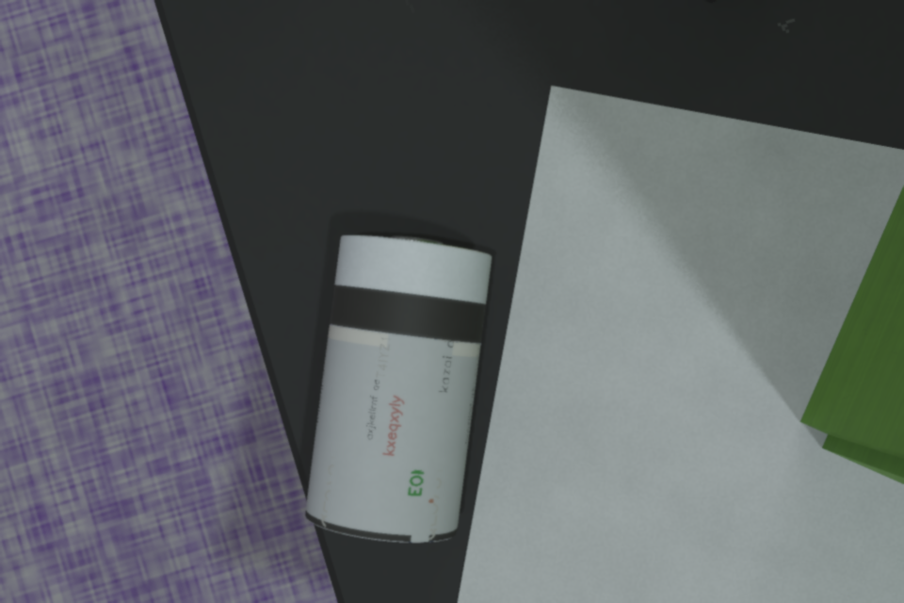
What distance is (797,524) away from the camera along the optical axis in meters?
0.241

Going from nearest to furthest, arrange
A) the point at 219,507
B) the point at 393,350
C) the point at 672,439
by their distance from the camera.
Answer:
the point at 393,350
the point at 672,439
the point at 219,507

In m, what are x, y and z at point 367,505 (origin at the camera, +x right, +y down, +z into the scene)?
(-0.017, 0.041, 0.209)

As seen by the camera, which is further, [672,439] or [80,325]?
[80,325]

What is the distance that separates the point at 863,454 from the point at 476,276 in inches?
3.53

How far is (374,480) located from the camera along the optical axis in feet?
0.684

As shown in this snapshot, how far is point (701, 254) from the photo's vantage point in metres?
0.241

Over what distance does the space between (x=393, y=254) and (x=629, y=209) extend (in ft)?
0.208

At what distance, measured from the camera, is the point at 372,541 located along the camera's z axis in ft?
0.791

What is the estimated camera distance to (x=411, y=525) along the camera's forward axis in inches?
8.26

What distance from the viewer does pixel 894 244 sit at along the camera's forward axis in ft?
0.760

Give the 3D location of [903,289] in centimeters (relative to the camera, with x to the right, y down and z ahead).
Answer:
(9.4, -0.2, 21.6)

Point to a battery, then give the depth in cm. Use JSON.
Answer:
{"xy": [397, 388], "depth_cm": 20.9}

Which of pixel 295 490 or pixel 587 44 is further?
pixel 295 490

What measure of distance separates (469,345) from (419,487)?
31mm

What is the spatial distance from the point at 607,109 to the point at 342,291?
77 mm

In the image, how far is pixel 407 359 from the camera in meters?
0.209

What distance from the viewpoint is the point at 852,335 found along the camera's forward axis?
23.2cm
